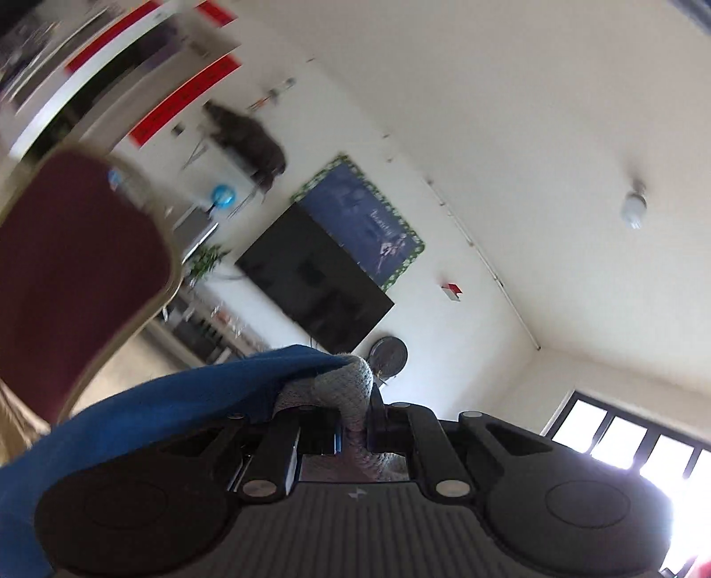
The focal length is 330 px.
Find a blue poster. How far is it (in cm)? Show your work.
Location: (365, 222)
Opposite edges: (315, 174), (409, 266)
Apparent size = √((409 - 315)² + (266 - 174)²) = 132 px
Real size ≈ 113.7 cm
Depth = focal length × real size / apparent size = 330 × 113.7 / 132 = 284.2 cm
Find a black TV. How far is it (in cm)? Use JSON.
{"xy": [316, 285], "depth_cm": 261.0}
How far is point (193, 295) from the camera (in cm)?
219.8
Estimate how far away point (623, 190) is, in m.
1.374
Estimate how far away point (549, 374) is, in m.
3.141
